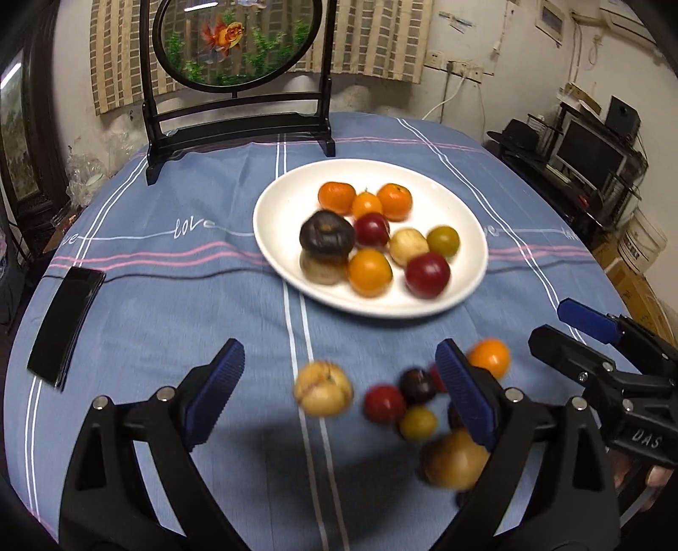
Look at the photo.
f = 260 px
Which is closer to where the photo was taken from, the surface at (270, 234) or the surface at (413, 63)? Reply in plain English.
Answer: Of the two, the surface at (270, 234) and the surface at (413, 63), the one nearest the camera is the surface at (270, 234).
Along the optical axis, what's the offset from the surface at (245, 436) to the surface at (391, 261)? Give it in inches. Reply in plain English.
Answer: Subtracting the depth of the surface at (245, 436) from that of the surface at (391, 261) gives 4.5 inches.
How much farther from the camera is the surface at (259, 154) than the surface at (359, 443)? Give it in inches. Reply in plain English.
Answer: With the surface at (359, 443) set to zero depth, the surface at (259, 154) sits at 10.7 inches.
Depth reading at the surface at (255, 293)? Give it in inches. Reply in plain English.
Answer: The surface at (255, 293) appears at a camera distance of 8.5 inches.
The surface at (391, 261) is how far from the surface at (270, 234)? Give it in inches. Reply in plain English.
Answer: The segment joining the surface at (270, 234) and the surface at (391, 261) has a length of 4.9 inches.
